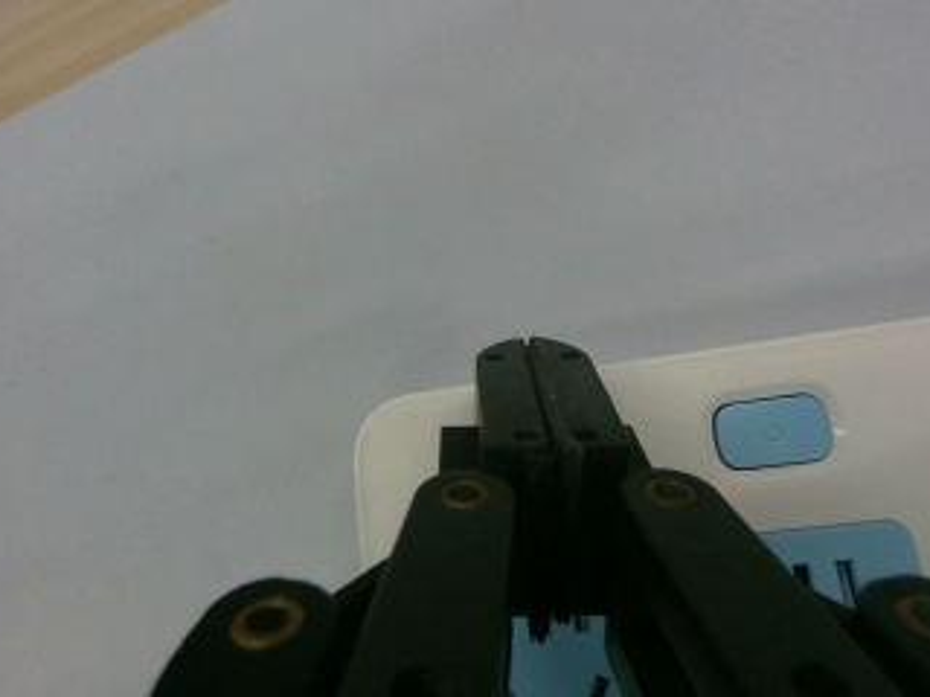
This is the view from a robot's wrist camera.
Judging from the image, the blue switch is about 1.8 cm long.
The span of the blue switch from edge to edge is 1.1 cm.
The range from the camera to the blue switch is 10.4 cm.
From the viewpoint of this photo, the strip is 10.2 cm away.
